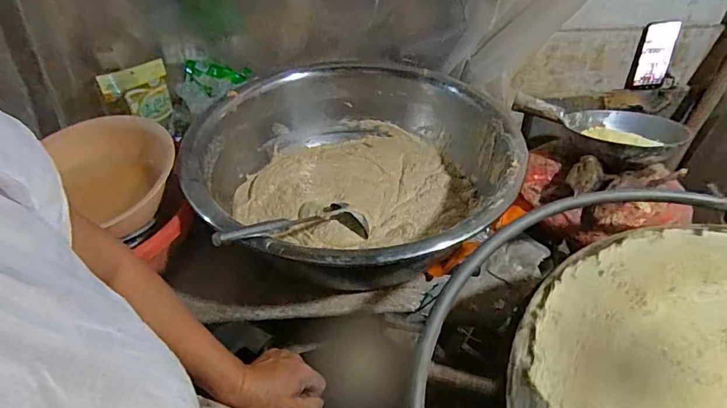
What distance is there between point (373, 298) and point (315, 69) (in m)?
0.542

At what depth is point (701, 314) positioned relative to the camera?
502 millimetres

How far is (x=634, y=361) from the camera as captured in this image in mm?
463

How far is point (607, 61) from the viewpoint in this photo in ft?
3.636

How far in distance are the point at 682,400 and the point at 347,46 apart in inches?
34.91

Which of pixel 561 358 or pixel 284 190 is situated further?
pixel 284 190

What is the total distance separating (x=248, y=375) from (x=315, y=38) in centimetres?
76.4

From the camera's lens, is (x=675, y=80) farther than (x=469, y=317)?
Yes

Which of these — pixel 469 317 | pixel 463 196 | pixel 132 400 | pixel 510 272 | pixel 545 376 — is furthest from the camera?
pixel 463 196

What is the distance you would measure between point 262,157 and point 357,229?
0.312m

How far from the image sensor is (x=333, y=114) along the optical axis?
1080 millimetres

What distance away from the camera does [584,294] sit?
527 mm

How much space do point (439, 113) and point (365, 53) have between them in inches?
8.75

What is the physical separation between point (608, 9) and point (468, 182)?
51.8 centimetres

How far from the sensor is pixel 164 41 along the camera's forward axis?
1021 mm

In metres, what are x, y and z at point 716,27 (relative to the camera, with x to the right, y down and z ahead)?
(0.808, -0.404, 1.040)

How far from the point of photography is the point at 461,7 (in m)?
0.990

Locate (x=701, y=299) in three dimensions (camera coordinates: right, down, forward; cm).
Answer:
(38.3, 10.9, 51.5)

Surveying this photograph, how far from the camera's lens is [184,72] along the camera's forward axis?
1046 millimetres

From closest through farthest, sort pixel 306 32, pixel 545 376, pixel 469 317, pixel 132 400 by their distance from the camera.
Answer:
pixel 132 400, pixel 545 376, pixel 469 317, pixel 306 32

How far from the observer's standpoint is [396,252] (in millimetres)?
618

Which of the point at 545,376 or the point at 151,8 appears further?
the point at 151,8

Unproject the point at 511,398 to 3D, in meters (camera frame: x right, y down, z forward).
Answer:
(0.141, 0.185, 0.433)
